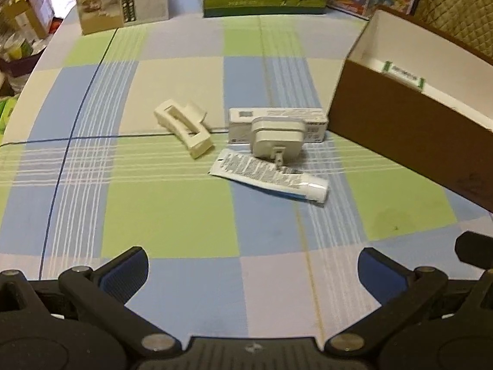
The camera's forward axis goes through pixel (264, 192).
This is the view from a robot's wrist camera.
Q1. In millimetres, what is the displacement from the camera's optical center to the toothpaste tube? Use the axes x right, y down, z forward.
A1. (-17, -5, 388)

